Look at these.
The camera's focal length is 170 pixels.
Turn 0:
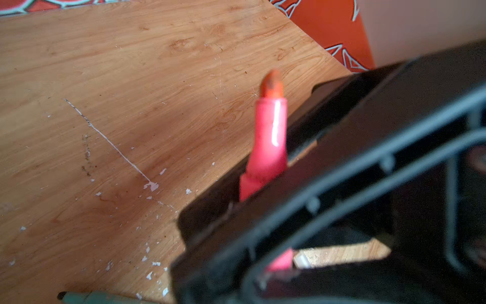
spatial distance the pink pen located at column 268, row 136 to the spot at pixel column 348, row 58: 0.632 metres
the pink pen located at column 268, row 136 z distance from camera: 0.056 metres
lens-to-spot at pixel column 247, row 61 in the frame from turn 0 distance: 0.380 metres
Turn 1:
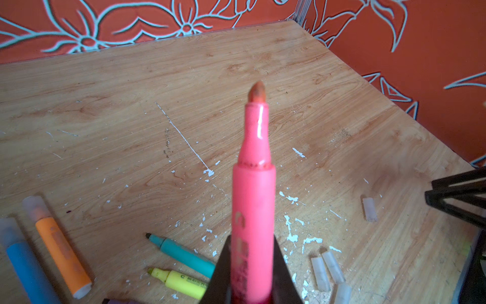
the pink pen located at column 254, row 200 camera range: 0.052 metres
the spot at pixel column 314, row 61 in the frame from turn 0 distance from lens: 0.449 metres
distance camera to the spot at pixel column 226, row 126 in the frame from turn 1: 0.336 metres
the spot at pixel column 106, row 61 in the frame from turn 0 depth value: 0.285 metres
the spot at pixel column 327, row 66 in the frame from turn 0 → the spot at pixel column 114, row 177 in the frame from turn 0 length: 0.509 metres
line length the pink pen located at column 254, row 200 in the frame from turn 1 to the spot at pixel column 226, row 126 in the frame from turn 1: 0.291 metres
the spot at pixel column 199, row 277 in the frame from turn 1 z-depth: 0.212 metres
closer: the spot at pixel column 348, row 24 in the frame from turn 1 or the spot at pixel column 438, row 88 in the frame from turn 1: The spot at pixel column 438, row 88 in the frame from turn 1
